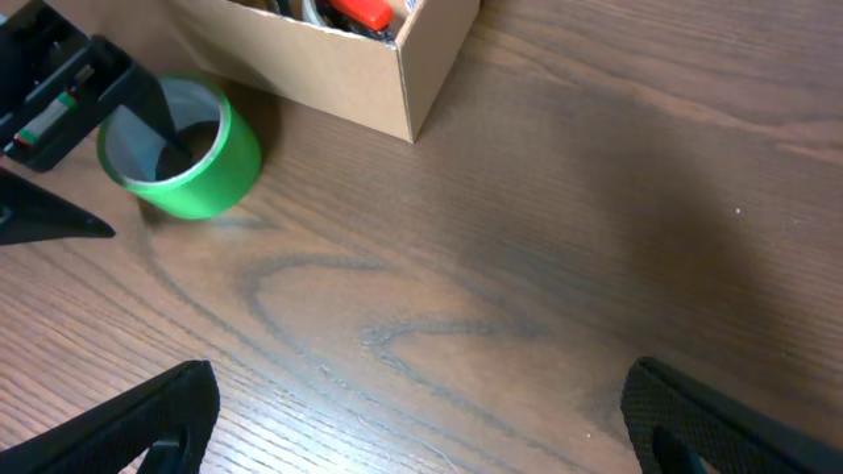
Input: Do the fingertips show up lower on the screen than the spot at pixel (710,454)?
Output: no
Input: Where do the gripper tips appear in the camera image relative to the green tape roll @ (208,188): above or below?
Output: below
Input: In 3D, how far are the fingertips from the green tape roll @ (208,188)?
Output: about 9.4 inches
